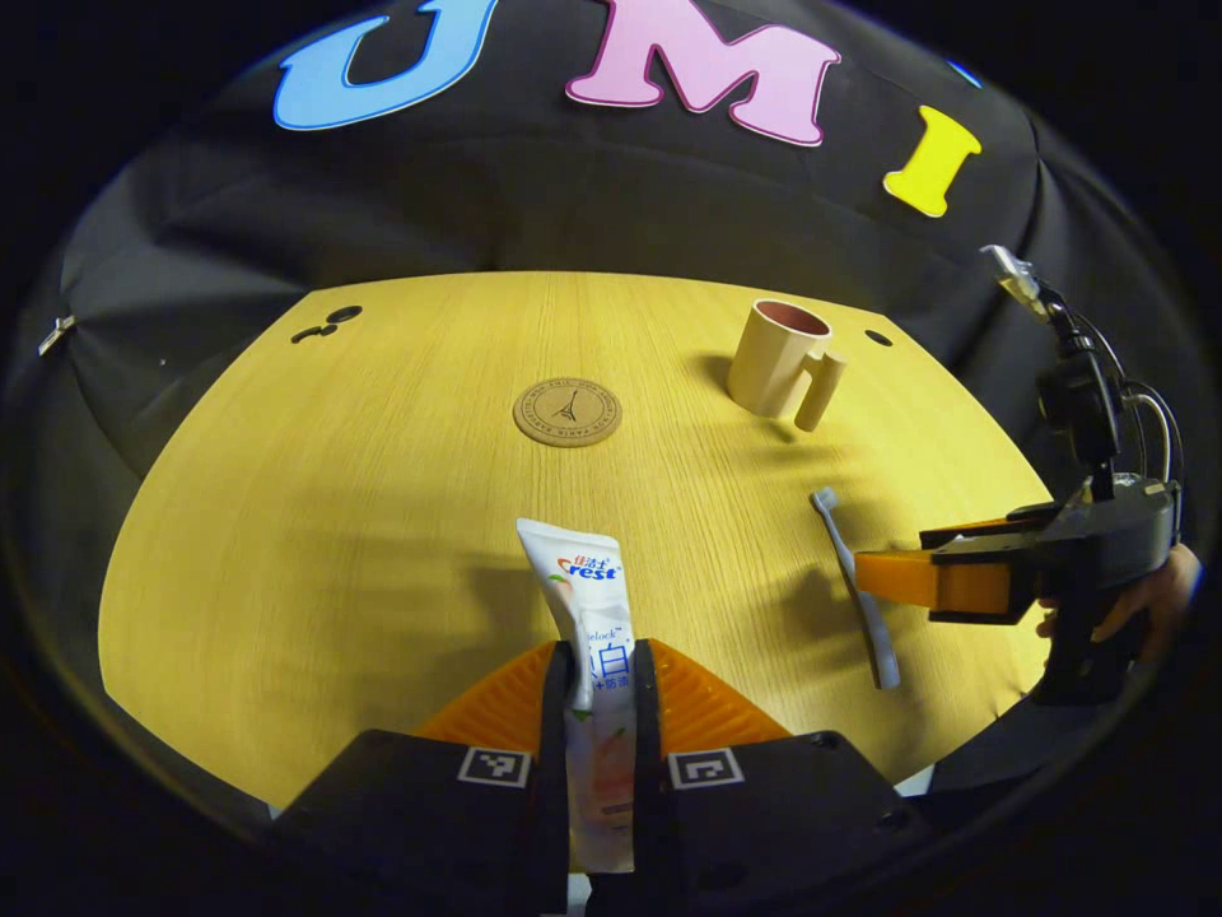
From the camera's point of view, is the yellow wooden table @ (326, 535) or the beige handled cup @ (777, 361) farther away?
the beige handled cup
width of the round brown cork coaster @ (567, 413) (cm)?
about 9.0 cm
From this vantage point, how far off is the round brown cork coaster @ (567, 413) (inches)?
about 13.0 in
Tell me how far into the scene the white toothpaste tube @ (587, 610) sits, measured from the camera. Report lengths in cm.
about 12.8 cm
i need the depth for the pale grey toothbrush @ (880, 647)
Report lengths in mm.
about 195 mm
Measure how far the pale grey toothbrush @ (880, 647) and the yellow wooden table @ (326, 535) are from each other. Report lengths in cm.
about 37.3 cm
